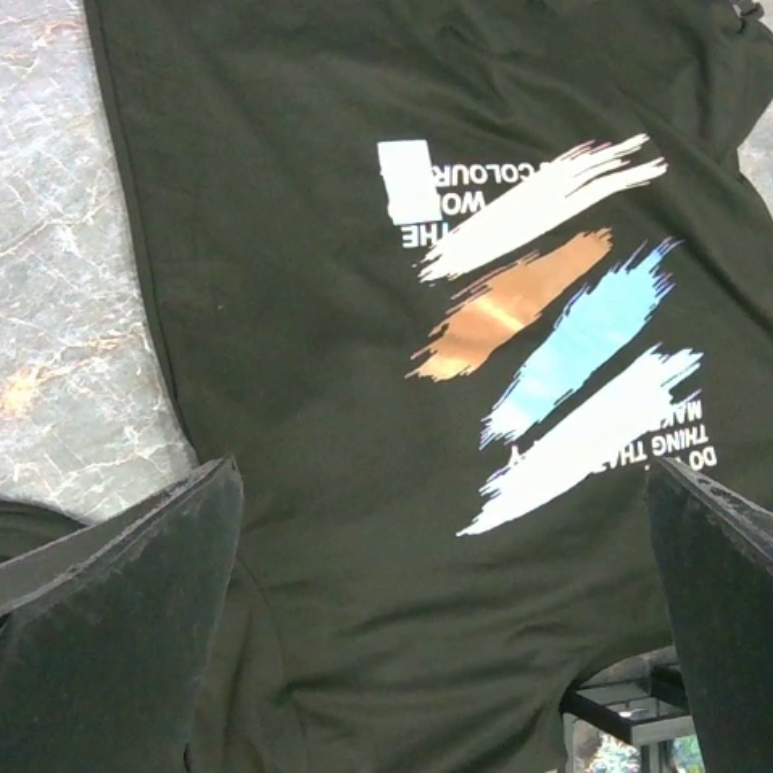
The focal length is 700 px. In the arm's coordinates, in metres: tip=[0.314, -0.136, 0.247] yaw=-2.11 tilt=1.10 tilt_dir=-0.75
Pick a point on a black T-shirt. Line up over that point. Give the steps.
Black T-shirt: pixel (477, 314)
Going straight down, the gripper lands at: (272, 498)
Offset right in the image: about 0.118 m
Offset up in the image: about 0.110 m
Image right, in the arm's axes = (cos(yaw), sin(yaw)) = (cos(-2.11), sin(-2.11)) = (-0.513, -0.858)
Image up, in the arm's axes = (-sin(yaw), cos(yaw)) = (0.858, -0.513)
Move = offset right * image right + offset up * image up = 0.118 * (-0.513, -0.858) + 0.110 * (0.858, -0.513) = (0.034, -0.158) m
Goal = tip + move = (0.314, -0.136) + (0.034, -0.158) = (0.348, -0.294) m
Length of the move = sqrt(0.034^2 + (-0.158)^2) = 0.162 m
Already lined up (within 0.02 m)? 0.162 >= 0.02, so no
